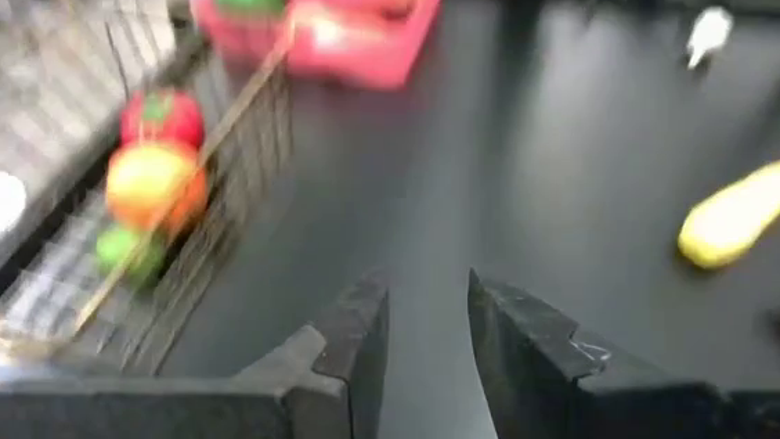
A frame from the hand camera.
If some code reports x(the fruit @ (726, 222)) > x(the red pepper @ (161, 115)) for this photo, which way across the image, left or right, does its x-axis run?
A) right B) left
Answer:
A
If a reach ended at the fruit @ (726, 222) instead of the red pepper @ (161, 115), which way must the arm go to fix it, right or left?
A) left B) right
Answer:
A
